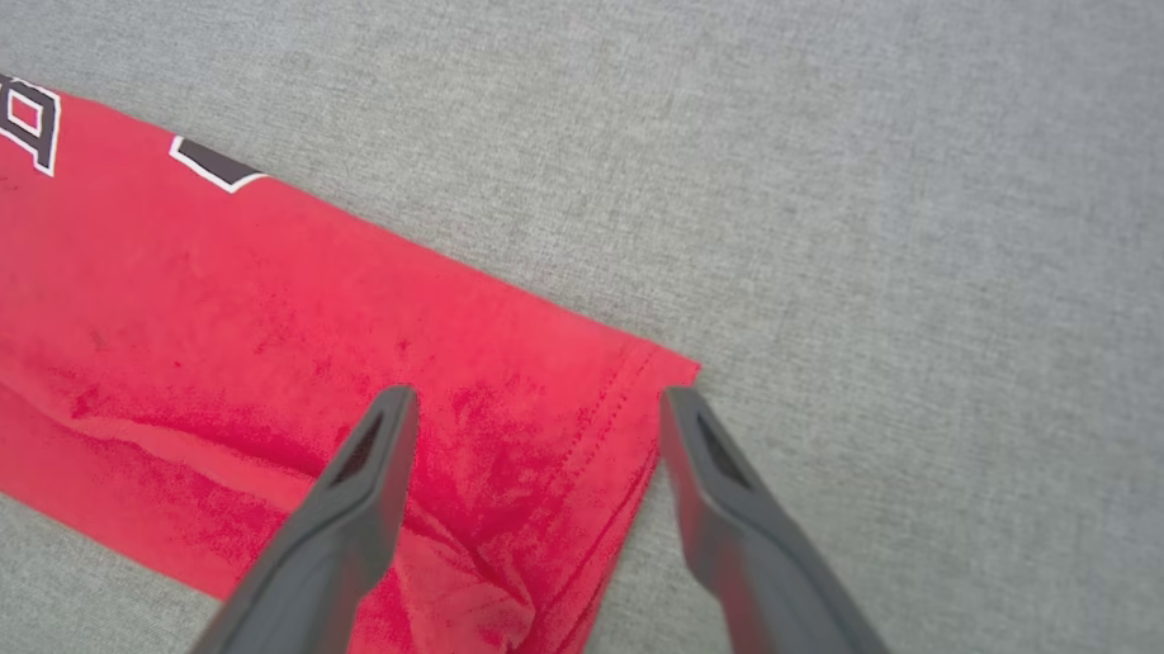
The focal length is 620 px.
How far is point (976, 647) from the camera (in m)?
0.15
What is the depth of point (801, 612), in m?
0.07
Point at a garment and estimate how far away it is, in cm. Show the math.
Pixel: (126, 326)
Edge pixels: (65, 522), (235, 162)
Apparent size = √((235 - 65)² + (522 - 162)²) = 398 px
Real size ≈ 12.9 cm
Distance from the camera = focal length · real size / apparent size = 620 · 12.9 / 398 = 20.1 cm
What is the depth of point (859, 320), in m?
0.17
